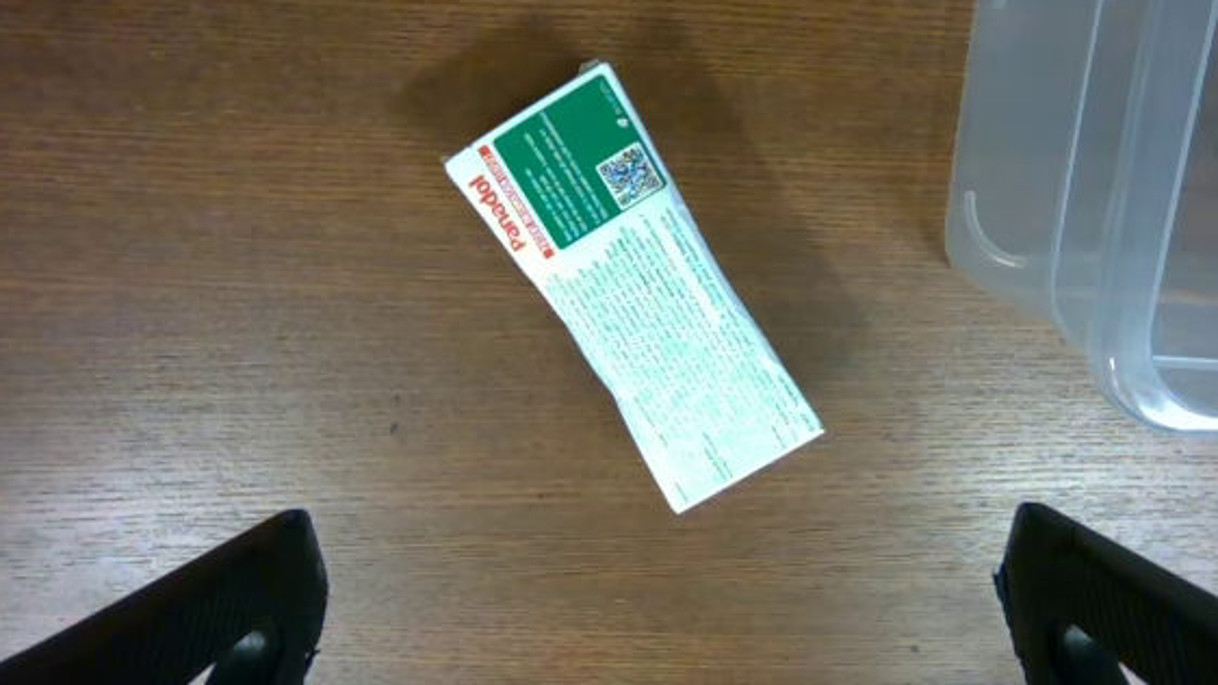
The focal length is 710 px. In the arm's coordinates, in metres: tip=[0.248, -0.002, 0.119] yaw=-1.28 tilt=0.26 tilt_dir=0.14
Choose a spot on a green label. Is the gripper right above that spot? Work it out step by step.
Green label: at (577, 157)
Where the gripper would land: (652, 345)
Offset right in the picture ~ -0.019 m
Offset up in the picture ~ 0.051 m
Picture right, in the arm's axes = (cos(yaw), sin(yaw)) = (cos(-1.28), sin(-1.28)) = (0.287, -0.958)
Picture up, in the arm's axes = (-sin(yaw), cos(yaw)) = (0.958, 0.287)
Move = offset right * picture right + offset up * picture up = -0.019 * (0.287, -0.958) + 0.051 * (0.958, 0.287) = (0.043, 0.033) m
Goal = tip + move = (0.248, -0.002) + (0.043, 0.033) = (0.291, 0.031) m
Distance to move = sqrt(0.043**2 + 0.033**2) = 0.054 m
Lined up (within 0.02 m)? 0.054 >= 0.02, so no
